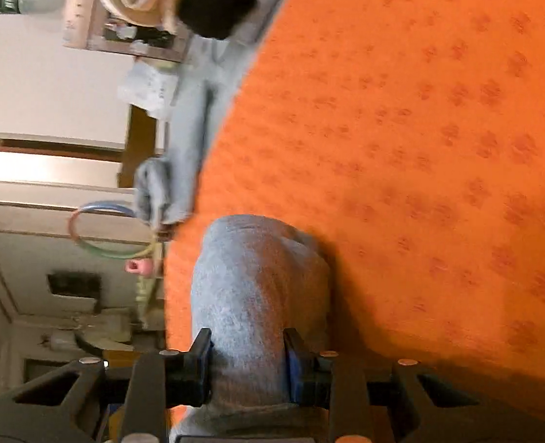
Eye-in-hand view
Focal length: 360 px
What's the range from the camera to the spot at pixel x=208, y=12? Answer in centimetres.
Approximately 34.0 centimetres

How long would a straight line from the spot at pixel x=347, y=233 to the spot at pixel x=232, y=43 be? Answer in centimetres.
Approximately 39.7 centimetres

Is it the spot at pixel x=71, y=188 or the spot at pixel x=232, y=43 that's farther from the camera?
The spot at pixel x=71, y=188

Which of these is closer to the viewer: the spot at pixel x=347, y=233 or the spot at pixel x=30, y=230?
The spot at pixel x=347, y=233

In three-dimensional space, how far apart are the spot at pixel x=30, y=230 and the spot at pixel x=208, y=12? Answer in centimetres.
Approximately 351.9 centimetres

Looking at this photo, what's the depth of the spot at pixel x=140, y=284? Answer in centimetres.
Approximately 374.4 centimetres

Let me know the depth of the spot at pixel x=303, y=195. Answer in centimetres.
Approximately 25.5 centimetres

